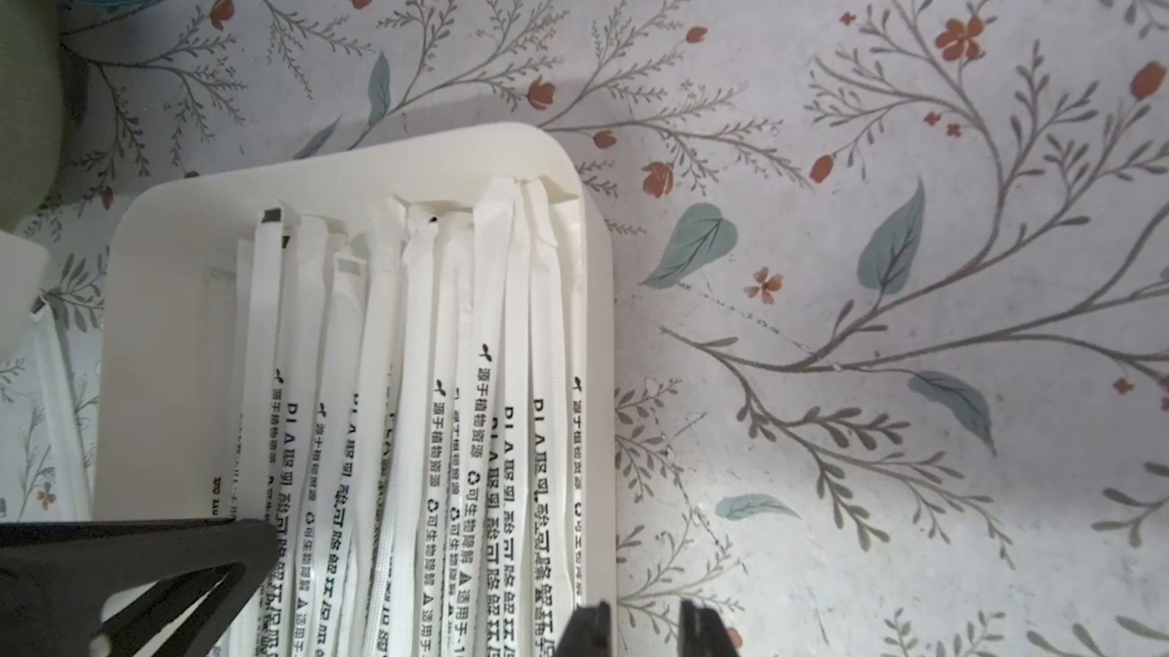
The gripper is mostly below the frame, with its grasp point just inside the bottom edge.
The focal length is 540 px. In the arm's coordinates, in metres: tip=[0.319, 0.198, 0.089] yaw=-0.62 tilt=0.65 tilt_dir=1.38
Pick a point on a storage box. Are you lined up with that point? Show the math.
Storage box: pixel (185, 222)
Where the gripper would land if it went straight down: (720, 542)
Gap right in the image ≈ -0.201 m
Gap up in the image ≈ 0.103 m
Image right, in the arm's axes = (cos(yaw), sin(yaw)) = (cos(-0.62), sin(-0.62)) = (0.814, -0.581)
Image up, in the arm's axes = (-sin(yaw), cos(yaw)) = (0.581, 0.814)
Move = gap right · image right + gap up · image up = -0.201 · (0.814, -0.581) + 0.103 · (0.581, 0.814) = (-0.104, 0.201) m
Target = tip + move = (0.319, 0.198) + (-0.104, 0.201) = (0.215, 0.399) m
Length of the move = √((-0.104)² + 0.201²) = 0.226 m
Lined up (within 0.02 m)? 0.226 ≥ 0.02, so no
